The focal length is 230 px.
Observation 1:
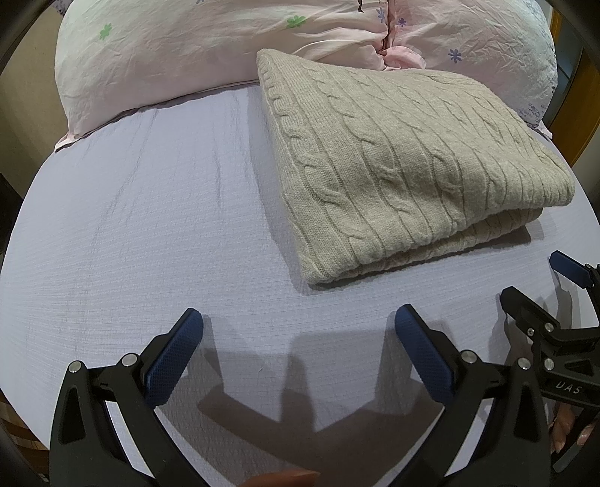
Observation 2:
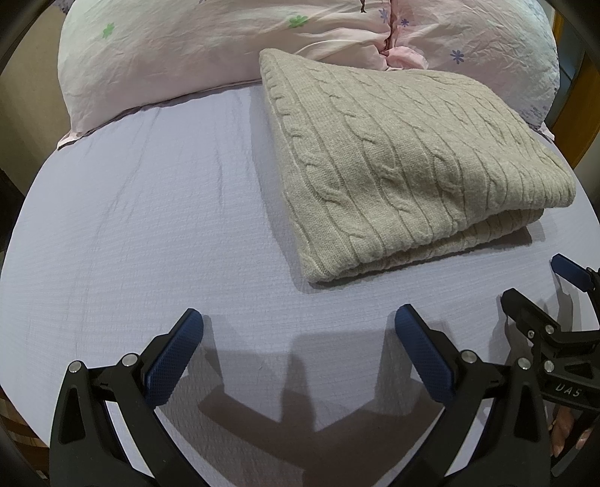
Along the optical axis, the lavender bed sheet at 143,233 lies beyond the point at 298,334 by 0.030 m.
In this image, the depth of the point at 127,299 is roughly 0.126 m.
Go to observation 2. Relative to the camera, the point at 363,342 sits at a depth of 0.117 m.
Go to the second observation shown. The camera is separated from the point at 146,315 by 0.122 m.
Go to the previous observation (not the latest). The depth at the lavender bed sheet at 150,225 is 0.152 m.
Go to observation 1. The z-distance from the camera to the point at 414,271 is 0.135 m.
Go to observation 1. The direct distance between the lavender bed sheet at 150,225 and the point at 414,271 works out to 0.189 m.
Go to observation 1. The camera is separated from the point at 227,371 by 0.110 m.
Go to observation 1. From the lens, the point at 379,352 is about 0.114 m away.
